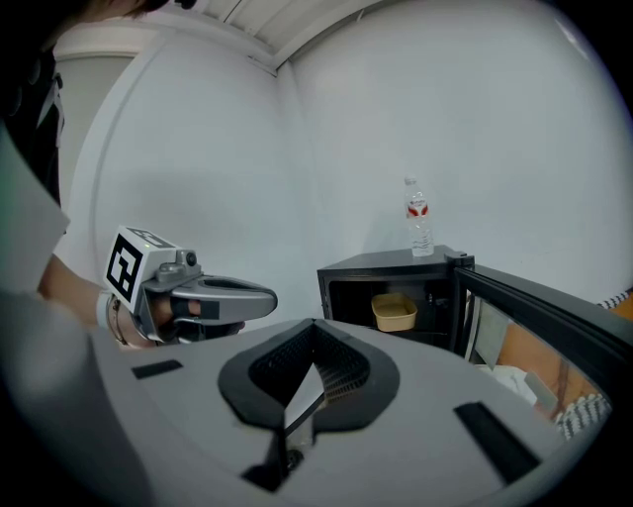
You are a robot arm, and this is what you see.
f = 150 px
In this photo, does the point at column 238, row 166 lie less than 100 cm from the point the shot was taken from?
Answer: yes
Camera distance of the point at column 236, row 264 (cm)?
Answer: It's about 58.5 cm away.
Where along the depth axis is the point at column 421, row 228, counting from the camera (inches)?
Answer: The point at column 421, row 228 sits about 13.9 in away.
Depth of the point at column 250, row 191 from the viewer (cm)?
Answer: Its depth is about 66.5 cm.
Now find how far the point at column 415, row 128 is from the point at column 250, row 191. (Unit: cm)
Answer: Roughly 82.3 cm.
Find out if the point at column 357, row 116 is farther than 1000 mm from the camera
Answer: no
